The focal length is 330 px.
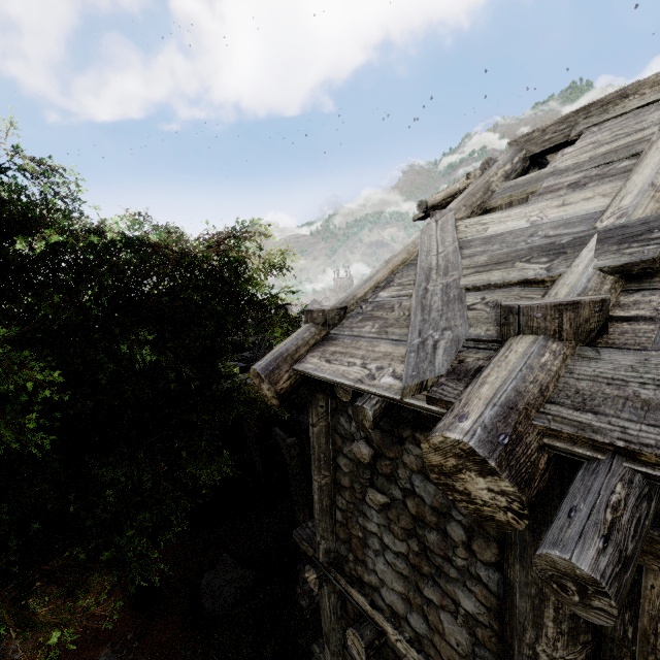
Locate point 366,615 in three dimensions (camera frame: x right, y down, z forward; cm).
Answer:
(41, 317, 367)

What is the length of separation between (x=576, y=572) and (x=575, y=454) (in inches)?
17.9

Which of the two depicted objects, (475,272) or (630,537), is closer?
(630,537)

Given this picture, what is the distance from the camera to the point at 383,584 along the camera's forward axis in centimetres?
357

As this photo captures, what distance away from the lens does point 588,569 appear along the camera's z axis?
1.07 meters

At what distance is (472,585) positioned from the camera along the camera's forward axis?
263 cm

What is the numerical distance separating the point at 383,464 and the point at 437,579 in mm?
1037

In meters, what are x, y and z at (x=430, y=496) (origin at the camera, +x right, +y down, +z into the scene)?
(0.89, 1.47, 2.91)

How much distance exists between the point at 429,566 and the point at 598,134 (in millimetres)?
5622

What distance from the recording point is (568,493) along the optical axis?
1.31 metres

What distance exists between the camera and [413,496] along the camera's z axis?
3.10 metres

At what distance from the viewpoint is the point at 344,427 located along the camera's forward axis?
152 inches

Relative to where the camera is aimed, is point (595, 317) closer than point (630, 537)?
No

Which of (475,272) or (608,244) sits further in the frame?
(475,272)

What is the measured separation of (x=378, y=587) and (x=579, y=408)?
335 cm

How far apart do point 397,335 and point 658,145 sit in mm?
3024

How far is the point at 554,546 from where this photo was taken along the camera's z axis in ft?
3.83

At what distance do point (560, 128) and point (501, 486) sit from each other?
6.63 m

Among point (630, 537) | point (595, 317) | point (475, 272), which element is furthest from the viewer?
point (475, 272)

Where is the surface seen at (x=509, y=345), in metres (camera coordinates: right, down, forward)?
(1.02, 0.09, 1.88)

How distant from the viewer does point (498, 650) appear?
8.18 feet

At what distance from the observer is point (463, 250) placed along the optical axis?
3754 mm

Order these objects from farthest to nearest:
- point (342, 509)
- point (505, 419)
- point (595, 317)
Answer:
point (342, 509), point (595, 317), point (505, 419)
